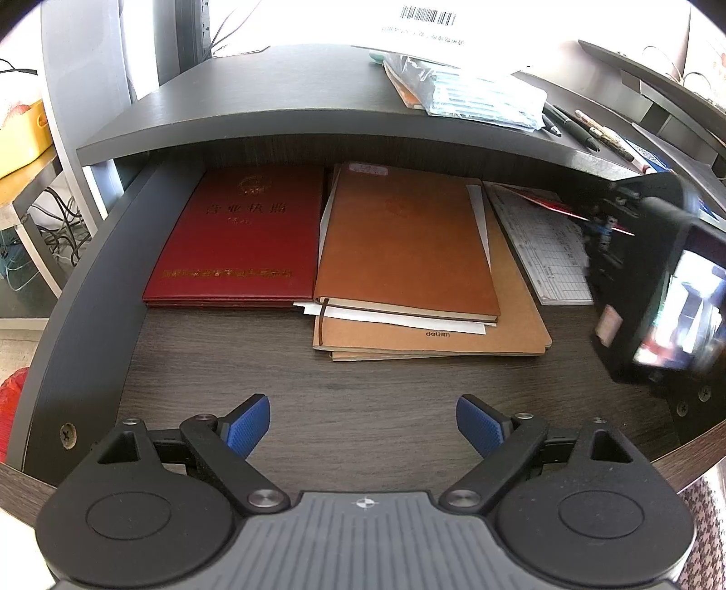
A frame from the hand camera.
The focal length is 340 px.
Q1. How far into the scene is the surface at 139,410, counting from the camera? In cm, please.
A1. About 20.2 cm.

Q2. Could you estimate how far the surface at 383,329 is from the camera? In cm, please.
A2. It's 25.3 cm away.

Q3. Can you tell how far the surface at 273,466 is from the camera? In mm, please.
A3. It's about 194 mm away.

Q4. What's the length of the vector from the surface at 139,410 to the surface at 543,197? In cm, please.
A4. Roughly 52.4 cm in a straight line.

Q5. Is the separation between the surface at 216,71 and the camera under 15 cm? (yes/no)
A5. No

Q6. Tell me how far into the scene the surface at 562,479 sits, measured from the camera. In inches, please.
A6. 2.3 in from the camera.

